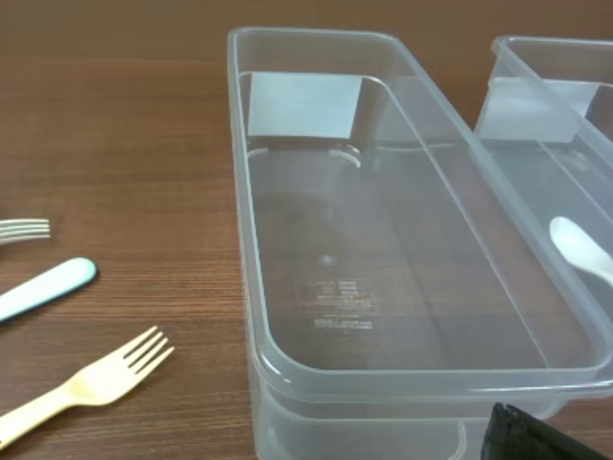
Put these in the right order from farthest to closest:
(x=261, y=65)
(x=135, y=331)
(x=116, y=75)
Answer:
(x=116, y=75), (x=261, y=65), (x=135, y=331)

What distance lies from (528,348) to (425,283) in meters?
0.106

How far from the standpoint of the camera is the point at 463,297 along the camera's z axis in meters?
0.340

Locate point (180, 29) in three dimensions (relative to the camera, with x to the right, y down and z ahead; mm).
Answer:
(-138, -220, 555)

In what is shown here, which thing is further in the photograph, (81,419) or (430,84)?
(430,84)

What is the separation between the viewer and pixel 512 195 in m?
0.261

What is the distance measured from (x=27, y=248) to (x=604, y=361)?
31.4cm

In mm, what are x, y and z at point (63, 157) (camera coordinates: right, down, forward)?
(-197, -60, 399)

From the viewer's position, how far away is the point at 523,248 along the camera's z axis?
247mm

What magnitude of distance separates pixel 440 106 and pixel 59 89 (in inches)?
14.45

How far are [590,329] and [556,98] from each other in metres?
0.230

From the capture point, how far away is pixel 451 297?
1.109 feet

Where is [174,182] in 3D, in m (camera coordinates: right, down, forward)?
(-0.103, -0.037, 0.392)

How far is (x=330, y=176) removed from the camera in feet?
1.403

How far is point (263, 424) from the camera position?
0.211 metres

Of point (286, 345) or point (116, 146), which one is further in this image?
point (116, 146)

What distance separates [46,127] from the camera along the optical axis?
43.1 centimetres

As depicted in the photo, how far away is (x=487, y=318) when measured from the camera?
33.0 centimetres

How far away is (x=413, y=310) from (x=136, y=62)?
0.412m

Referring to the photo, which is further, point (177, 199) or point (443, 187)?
point (177, 199)

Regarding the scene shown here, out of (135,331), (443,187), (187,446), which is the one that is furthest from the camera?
(443,187)

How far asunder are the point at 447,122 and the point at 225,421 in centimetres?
21.5

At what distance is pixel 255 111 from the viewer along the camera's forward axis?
42.7cm
